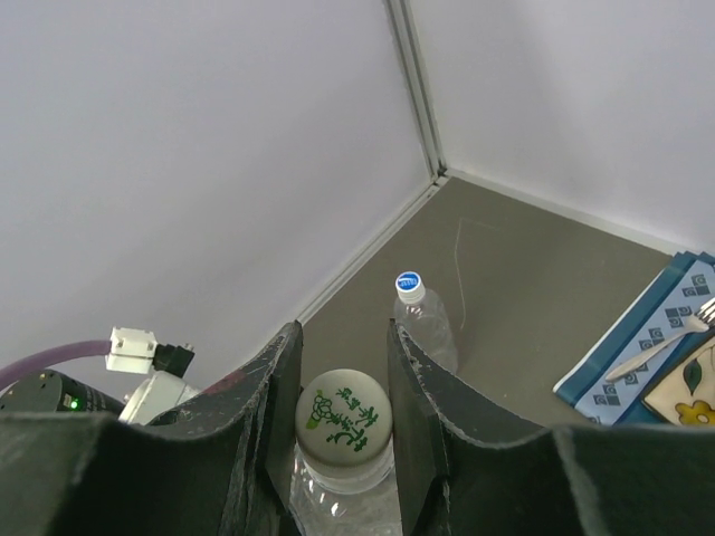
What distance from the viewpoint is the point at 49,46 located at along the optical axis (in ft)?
1.488

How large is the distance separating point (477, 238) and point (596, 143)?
0.236 m

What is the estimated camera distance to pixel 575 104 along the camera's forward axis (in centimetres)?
62.8

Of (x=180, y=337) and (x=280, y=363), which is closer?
(x=280, y=363)

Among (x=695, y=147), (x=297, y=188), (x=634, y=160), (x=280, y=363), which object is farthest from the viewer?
(x=297, y=188)

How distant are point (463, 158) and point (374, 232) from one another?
23.6 centimetres

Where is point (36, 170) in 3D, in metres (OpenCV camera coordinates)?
(-0.364, -0.115, 0.491)

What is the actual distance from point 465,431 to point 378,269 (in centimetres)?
74.9

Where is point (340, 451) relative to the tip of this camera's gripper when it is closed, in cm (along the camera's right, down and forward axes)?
(-0.1, 2.4, -4.1)

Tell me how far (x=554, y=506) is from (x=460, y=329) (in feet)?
2.192

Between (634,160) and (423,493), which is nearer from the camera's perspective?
(423,493)

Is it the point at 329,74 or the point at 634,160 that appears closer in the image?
the point at 634,160

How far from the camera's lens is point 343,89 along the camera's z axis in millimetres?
725

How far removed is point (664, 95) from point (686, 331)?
0.302 metres

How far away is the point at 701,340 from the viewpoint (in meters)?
0.553

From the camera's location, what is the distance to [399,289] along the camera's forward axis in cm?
50.1

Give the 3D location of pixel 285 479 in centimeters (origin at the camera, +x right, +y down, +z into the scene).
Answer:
(-1.5, 4.4, 9.3)

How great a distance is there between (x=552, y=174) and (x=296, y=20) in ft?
1.584

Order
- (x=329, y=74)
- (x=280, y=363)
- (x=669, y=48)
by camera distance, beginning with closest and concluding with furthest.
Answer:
(x=280, y=363), (x=669, y=48), (x=329, y=74)

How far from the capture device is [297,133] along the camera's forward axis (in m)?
0.701

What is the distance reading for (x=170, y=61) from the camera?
0.535 meters

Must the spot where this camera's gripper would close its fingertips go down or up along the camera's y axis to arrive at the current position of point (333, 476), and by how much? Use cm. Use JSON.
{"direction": "down", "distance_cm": 3.2}

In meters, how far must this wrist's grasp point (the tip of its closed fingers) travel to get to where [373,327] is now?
0.594

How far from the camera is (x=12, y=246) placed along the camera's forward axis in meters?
0.506

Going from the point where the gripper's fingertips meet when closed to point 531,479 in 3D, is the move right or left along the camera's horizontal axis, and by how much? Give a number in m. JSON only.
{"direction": "right", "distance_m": 0.019}

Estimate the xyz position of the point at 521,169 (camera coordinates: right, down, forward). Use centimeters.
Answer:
(29.9, -18.7, 79.5)

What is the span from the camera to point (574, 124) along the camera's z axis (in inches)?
25.62
